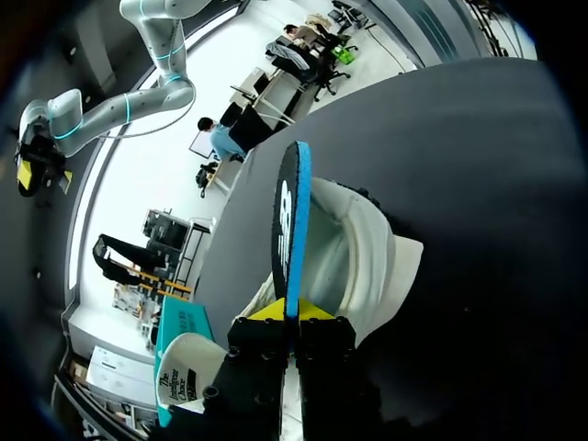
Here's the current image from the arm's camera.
[request] Could you estimate how far the insole @ (289, 220) is from the camera, in inches?
[reply] 3.9
[request] Could you estimate how far the shoe @ (362, 249) is from the camera, in inches?
[reply] 4.1
[request] Could you estimate how far the spot at (266, 257) is from the camera, in inches?
[reply] 13.7
[request] Could you estimate how far the spot at (162, 231) is from the camera, in inches?
[reply] 83.5
[request] Could you estimate how far the spot at (183, 214) is from the camera, in inches?
[reply] 101.0
[request] Could you estimate how far the spot at (396, 317) is from the camera, in inches?
[reply] 5.3
[request] Judging from the image, how far is the insole @ (289, 220) from the shoe @ (362, 249), in inches?
[reply] 1.7
